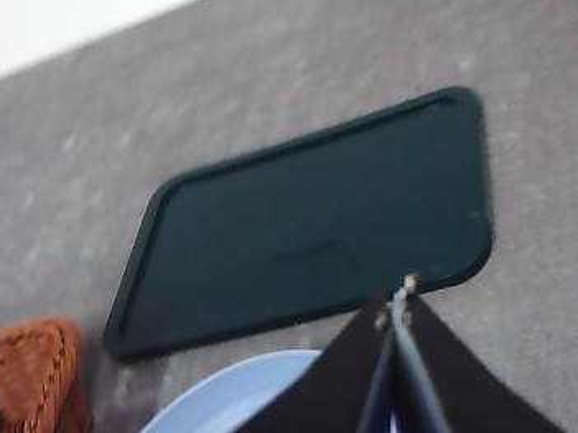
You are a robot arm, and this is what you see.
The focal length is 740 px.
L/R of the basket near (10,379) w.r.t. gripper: left
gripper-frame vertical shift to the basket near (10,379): down 0.22 meters
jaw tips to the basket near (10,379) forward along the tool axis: 0.28 meters
